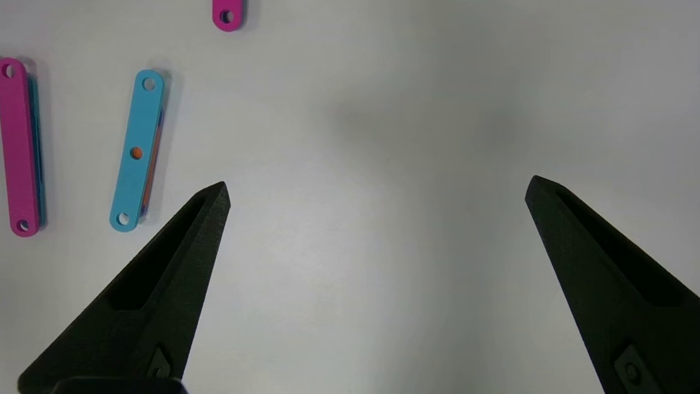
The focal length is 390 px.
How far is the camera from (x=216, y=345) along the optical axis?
0.309 m

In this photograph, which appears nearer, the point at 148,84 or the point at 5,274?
the point at 148,84

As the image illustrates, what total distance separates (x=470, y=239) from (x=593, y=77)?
147 millimetres

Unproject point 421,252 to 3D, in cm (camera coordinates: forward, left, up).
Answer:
(29.7, -5.5, -4.3)

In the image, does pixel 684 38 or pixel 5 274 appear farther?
pixel 5 274

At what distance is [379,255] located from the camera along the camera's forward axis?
0.298m

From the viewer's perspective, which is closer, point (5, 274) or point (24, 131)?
point (24, 131)

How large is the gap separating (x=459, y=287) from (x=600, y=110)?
16.7cm

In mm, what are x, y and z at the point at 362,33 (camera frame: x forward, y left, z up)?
(280, -9, 117)

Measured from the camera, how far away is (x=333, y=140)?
289mm

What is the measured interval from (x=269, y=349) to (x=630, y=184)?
12.07 inches

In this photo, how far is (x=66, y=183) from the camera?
29.6 centimetres

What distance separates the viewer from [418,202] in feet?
0.961

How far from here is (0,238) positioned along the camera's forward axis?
30.1 centimetres

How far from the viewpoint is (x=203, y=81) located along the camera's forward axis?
285 millimetres

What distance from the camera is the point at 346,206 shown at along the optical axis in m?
0.294

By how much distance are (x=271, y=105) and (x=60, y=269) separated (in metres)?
0.214

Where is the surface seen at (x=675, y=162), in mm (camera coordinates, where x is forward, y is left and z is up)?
(287, -242, 25)

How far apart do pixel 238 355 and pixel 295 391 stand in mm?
56

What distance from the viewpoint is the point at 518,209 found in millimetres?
292

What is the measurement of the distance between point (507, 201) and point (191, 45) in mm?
260
